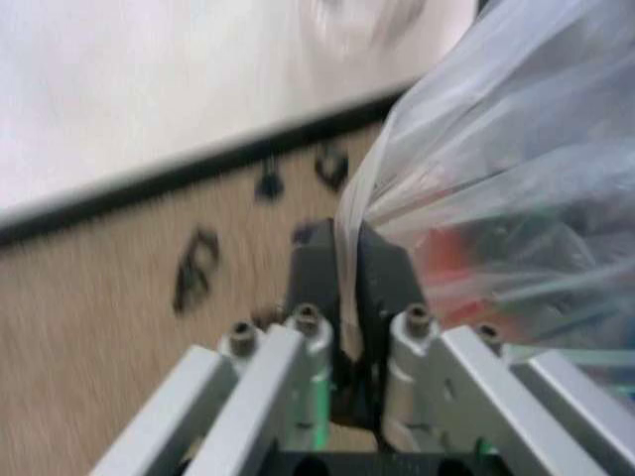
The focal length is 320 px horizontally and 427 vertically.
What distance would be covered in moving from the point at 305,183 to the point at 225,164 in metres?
0.133

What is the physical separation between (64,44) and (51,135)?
0.347ft

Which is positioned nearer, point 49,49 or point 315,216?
point 49,49

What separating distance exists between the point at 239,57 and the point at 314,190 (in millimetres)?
185

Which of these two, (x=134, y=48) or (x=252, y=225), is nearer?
(x=134, y=48)

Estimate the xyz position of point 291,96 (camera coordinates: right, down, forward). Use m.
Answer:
(-0.037, -0.168, 0.499)

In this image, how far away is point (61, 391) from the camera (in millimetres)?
399

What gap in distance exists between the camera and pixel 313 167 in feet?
1.785

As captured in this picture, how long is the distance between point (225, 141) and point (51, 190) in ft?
0.824

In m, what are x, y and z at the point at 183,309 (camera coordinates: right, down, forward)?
(-0.183, 0.071, 0.447)

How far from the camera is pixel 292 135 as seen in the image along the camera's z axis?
544 mm

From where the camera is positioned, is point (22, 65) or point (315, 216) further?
point (315, 216)

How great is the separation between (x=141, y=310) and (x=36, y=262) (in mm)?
176

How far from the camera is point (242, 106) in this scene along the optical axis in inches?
18.96

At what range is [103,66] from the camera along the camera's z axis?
0.382 m

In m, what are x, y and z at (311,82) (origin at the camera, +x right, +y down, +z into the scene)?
(-0.007, -0.183, 0.495)

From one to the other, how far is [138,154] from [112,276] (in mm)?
138

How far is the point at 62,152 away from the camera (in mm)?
431

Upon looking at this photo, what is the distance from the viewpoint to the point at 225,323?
0.440 m

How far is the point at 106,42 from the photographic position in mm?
366

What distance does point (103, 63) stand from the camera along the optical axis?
38.0 cm
